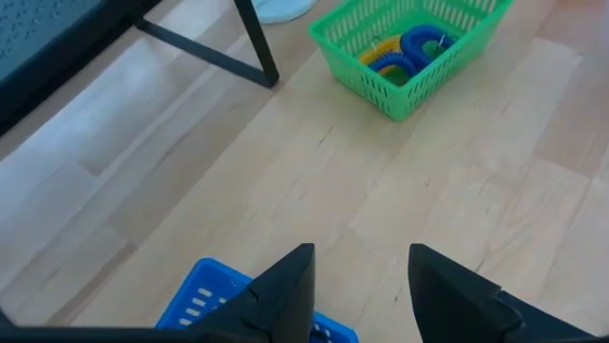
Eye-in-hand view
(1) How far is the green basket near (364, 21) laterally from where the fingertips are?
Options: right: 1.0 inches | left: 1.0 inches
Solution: right: 1.0 inches
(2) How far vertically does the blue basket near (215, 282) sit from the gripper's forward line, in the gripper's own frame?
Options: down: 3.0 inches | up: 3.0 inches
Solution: down: 3.0 inches
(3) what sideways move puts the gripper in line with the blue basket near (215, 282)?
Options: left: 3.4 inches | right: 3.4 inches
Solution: left: 3.4 inches
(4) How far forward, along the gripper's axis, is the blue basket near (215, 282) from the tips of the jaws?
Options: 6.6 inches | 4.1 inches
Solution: 4.1 inches
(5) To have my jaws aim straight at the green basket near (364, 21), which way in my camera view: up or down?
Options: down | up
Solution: up
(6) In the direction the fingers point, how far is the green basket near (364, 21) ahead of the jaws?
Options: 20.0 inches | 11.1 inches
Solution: 11.1 inches
